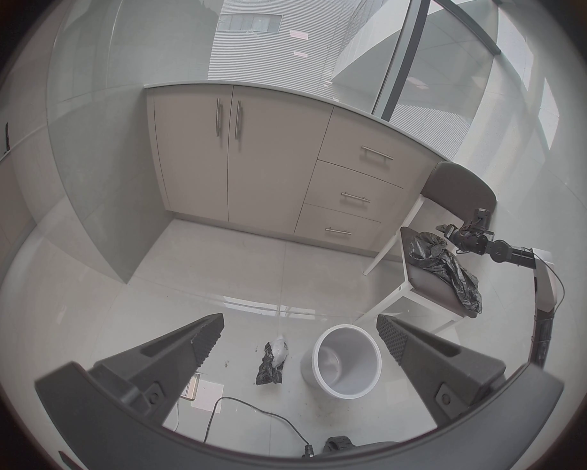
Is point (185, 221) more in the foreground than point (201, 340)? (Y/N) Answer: N
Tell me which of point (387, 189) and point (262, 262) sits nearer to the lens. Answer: point (387, 189)
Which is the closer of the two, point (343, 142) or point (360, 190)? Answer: point (343, 142)
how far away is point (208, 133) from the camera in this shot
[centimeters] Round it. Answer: 57 cm
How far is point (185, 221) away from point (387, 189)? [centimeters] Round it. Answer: 118 cm
